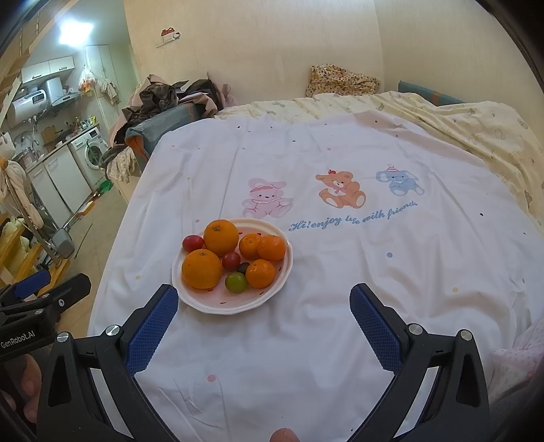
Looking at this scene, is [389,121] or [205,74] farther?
[205,74]

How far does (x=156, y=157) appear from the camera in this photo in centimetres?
54.2

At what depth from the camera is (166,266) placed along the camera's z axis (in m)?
0.34

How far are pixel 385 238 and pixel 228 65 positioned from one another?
5.401ft

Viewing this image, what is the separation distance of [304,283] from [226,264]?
0.12 meters

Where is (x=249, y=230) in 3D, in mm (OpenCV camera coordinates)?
(-26, 7, 387)

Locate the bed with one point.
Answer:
(476, 129)

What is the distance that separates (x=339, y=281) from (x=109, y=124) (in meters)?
3.35

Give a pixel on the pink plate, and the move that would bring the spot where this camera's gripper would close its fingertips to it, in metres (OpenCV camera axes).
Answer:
(204, 304), offset (-0.084, 0.074, 0.144)

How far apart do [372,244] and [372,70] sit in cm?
179.5

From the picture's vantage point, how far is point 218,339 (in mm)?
245

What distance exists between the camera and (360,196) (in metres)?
0.41

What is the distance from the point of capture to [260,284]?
0.29 m

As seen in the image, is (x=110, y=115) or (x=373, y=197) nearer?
(x=373, y=197)

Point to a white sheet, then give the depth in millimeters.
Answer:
(340,306), 253 millimeters

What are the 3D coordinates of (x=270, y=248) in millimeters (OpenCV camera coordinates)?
(9, 33, 306)

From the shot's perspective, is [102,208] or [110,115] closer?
[102,208]

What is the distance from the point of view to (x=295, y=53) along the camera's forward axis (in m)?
1.22

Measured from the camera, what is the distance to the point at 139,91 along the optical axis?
823 mm

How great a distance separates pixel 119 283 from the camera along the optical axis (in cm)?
30.0
